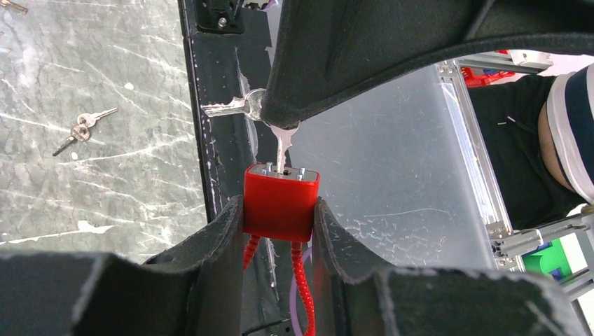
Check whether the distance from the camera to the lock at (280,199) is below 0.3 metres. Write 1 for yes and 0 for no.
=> 1
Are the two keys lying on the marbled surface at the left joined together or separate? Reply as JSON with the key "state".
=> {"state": "joined together"}
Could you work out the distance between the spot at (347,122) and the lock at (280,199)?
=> ~0.395 metres
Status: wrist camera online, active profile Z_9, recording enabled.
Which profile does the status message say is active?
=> Profile Z_9
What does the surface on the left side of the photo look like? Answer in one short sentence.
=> It is a grey surface with white, marble-like veins.
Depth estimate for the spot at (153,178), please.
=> ~0.364 metres
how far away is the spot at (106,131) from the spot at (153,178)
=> ~0.077 metres
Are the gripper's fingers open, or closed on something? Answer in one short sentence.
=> The gripper is closed on a red block.
